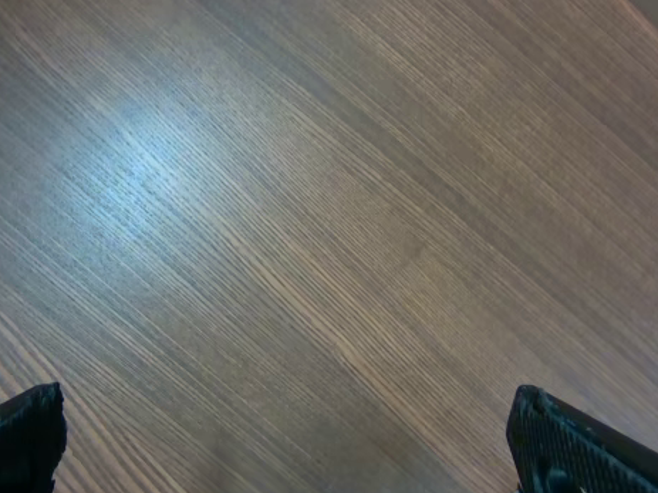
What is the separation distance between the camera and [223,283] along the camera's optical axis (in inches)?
11.51

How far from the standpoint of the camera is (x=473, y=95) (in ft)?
1.173

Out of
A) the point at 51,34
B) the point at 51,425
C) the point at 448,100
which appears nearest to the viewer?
the point at 51,425

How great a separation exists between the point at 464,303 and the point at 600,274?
11.3 cm

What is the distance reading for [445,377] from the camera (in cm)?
31.7

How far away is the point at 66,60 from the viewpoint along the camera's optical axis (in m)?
0.290

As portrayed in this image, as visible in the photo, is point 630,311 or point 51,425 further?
point 630,311

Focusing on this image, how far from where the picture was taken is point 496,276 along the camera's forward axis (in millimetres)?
338

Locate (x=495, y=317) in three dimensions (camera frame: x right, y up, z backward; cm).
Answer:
(11.5, -5.0, -33.3)

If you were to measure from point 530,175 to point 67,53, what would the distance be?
339mm

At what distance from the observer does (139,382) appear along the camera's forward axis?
0.271 m

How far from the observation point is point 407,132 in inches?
13.36

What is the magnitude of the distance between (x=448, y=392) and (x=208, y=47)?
11.34 inches

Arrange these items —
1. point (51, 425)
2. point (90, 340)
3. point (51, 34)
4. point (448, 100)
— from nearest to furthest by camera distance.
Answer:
point (51, 425) < point (90, 340) < point (51, 34) < point (448, 100)

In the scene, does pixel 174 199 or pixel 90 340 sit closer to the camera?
pixel 90 340

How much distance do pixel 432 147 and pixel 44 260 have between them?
0.893ft

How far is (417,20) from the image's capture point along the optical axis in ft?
1.171

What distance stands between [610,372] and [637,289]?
0.068 meters

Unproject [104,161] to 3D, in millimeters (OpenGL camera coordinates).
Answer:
(-145, 55, -286)

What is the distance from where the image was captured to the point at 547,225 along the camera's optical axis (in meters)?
0.355

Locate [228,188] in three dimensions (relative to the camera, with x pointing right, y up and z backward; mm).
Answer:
(-67, 39, -303)

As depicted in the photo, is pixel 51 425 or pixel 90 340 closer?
pixel 51 425

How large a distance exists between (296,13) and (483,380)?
0.292m
